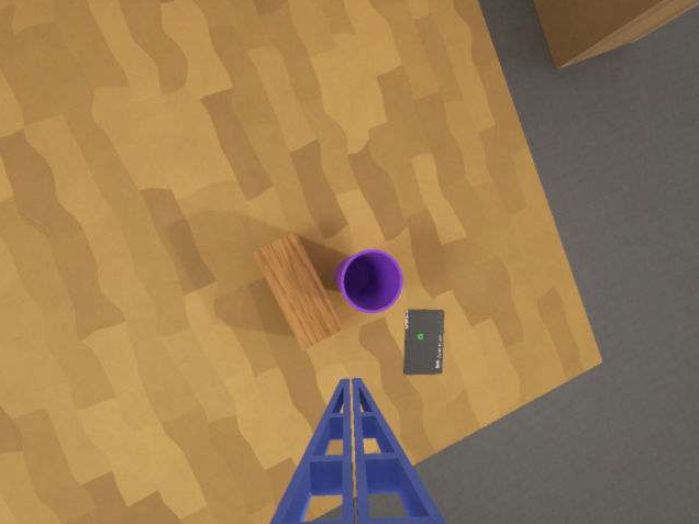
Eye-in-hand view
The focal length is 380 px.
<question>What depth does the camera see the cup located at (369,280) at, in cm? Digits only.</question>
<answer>46.8</answer>
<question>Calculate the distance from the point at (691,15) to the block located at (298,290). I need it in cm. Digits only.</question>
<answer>222.6</answer>
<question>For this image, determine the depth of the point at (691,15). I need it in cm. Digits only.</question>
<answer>160.8</answer>
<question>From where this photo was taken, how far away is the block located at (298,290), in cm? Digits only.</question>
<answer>39.8</answer>
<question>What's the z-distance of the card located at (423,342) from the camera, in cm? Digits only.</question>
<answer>49.5</answer>
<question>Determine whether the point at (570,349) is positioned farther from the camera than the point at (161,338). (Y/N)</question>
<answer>Y</answer>
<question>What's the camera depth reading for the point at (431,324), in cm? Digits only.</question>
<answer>49.6</answer>
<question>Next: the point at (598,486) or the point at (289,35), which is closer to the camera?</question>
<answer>point at (289,35)</answer>
